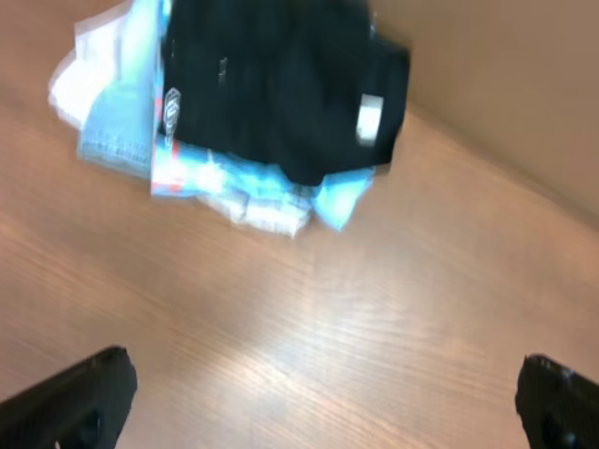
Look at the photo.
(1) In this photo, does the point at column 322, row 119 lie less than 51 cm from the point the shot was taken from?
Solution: yes
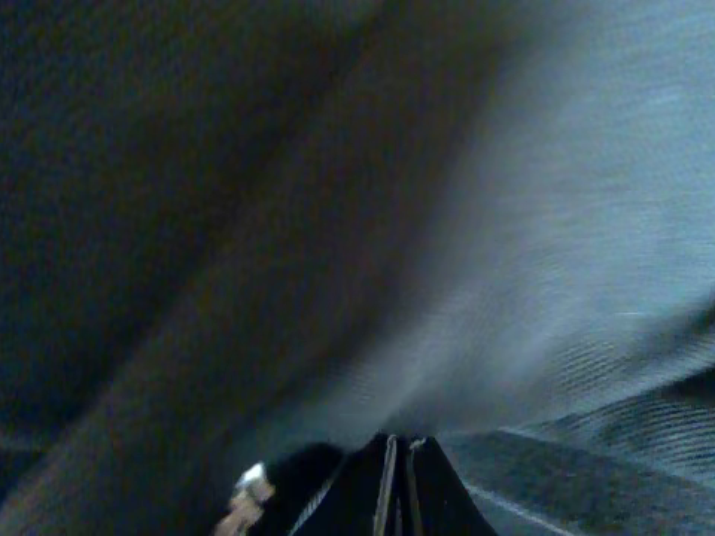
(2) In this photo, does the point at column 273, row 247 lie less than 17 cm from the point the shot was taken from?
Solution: yes
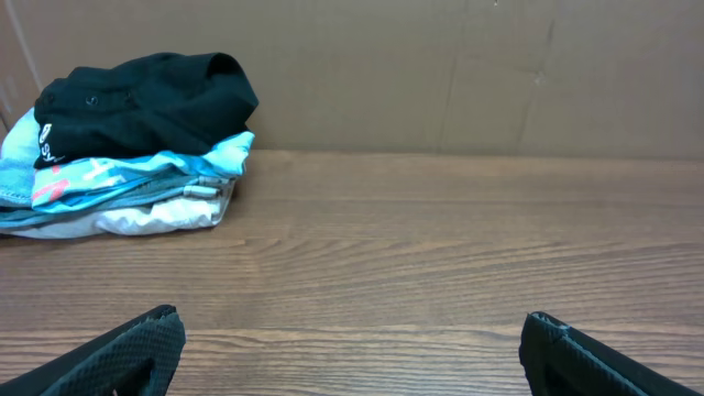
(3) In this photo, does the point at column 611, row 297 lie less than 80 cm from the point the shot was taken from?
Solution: yes
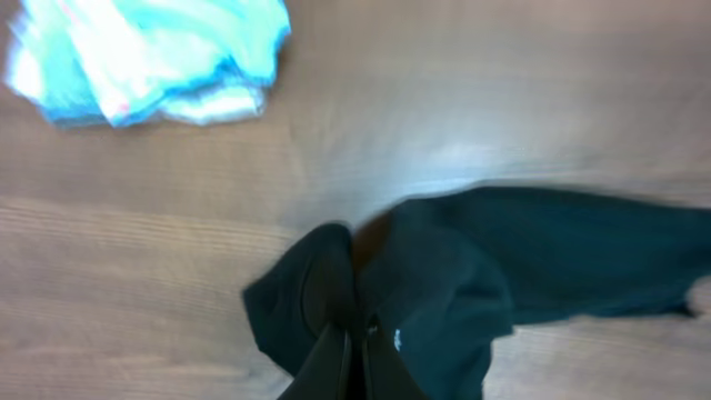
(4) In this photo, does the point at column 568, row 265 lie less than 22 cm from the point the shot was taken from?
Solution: no
